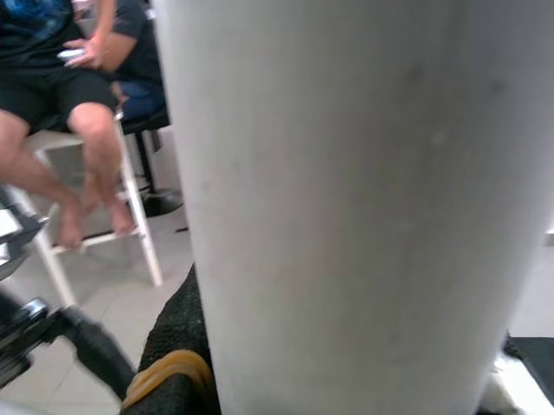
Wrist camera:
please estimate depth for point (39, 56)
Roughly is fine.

940 millimeters or so.

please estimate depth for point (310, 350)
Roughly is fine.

58 millimeters or so.

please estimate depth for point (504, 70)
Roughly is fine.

41 millimeters or so.

